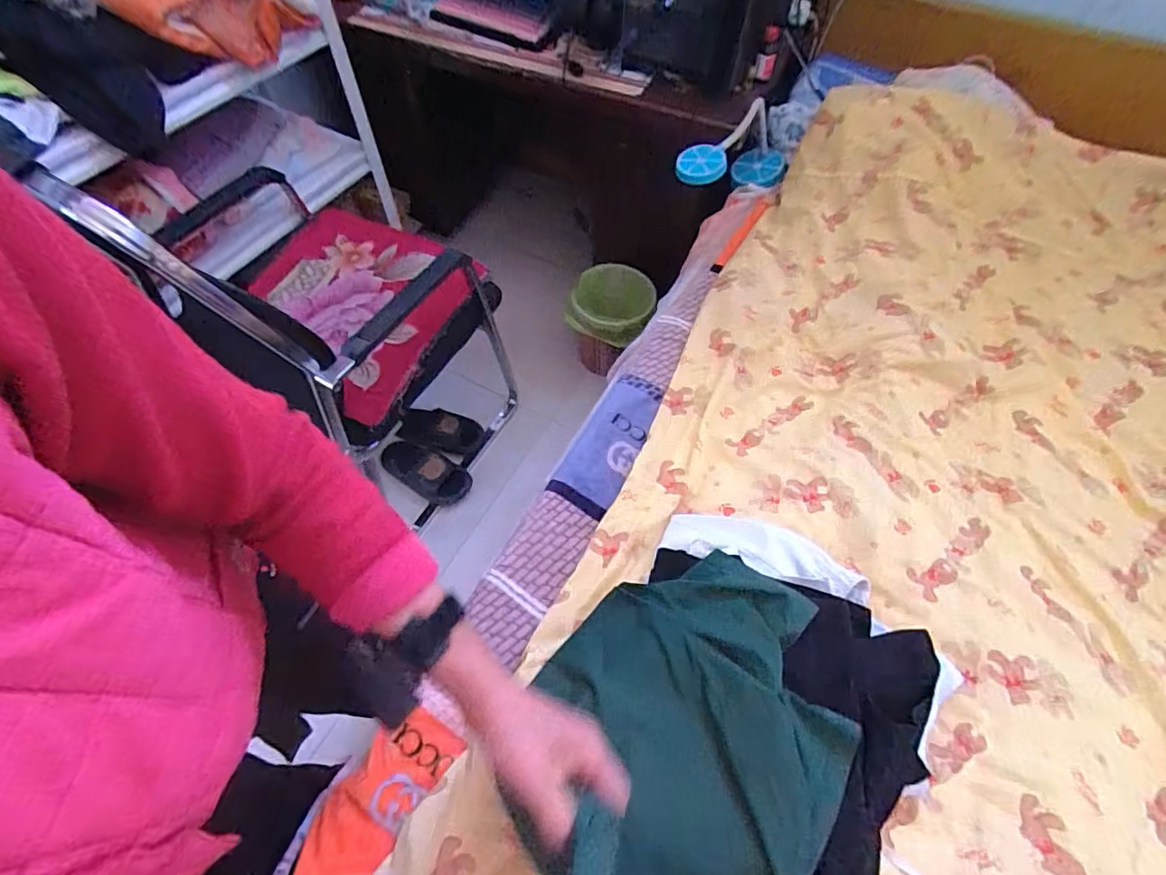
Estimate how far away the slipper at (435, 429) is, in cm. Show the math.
Edge pixels: (402, 418), (481, 443)
True span across the view ~ 24.1 cm
Span in pixels = sqrt((481 - 402)**2 + (443 - 418)**2) = 83 px
Focal length ~ 530 px
Distance from the camera = focal length * true span / span in pixels = 530 * 24.1 / 83 = 153.9 cm
